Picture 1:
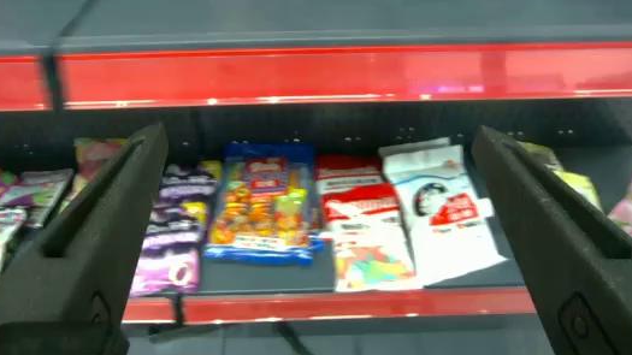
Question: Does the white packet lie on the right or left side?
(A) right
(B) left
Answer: (A)

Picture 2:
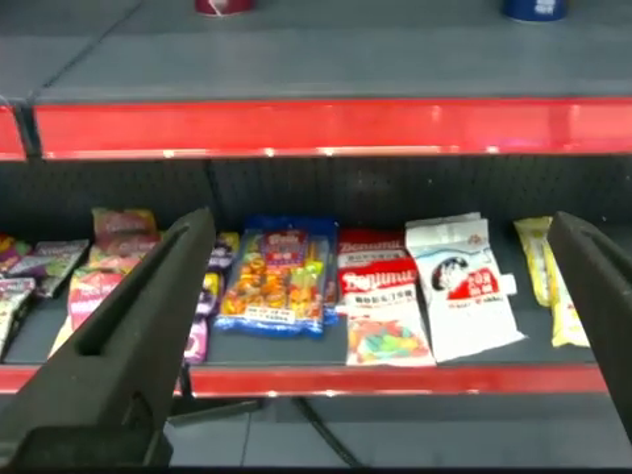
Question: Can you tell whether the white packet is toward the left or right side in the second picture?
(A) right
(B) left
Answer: (A)

